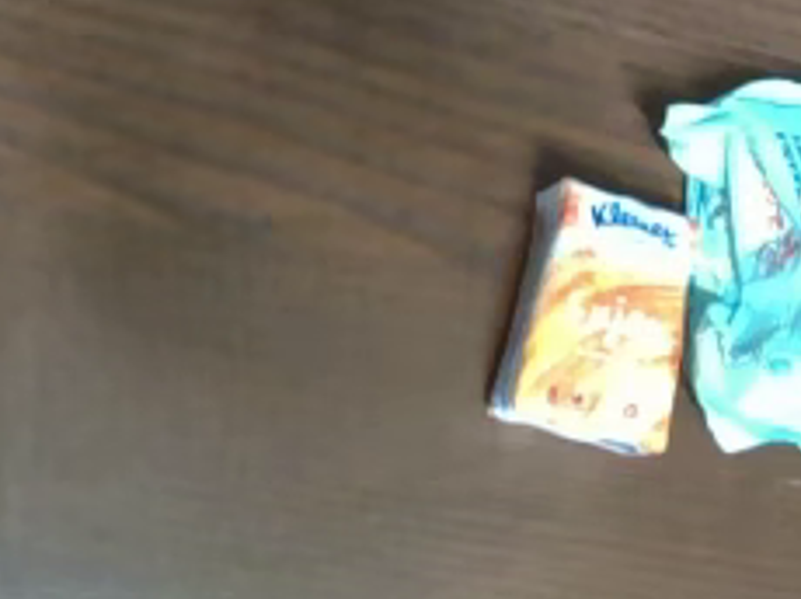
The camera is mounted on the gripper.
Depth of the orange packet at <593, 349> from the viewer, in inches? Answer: From where the picture was taken, the orange packet at <593, 349> is about 13.1 in away.
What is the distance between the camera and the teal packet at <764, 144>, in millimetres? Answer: The camera sees the teal packet at <764, 144> at a depth of 338 mm.
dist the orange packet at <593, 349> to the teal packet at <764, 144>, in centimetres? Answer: distance from the orange packet at <593, 349> to the teal packet at <764, 144> is roughly 8.2 cm
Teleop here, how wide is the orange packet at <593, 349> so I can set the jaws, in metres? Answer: The physical width of the orange packet at <593, 349> comes out to 0.049 m.
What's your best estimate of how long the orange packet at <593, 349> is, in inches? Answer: End to end, the orange packet at <593, 349> spans about 2.9 in.
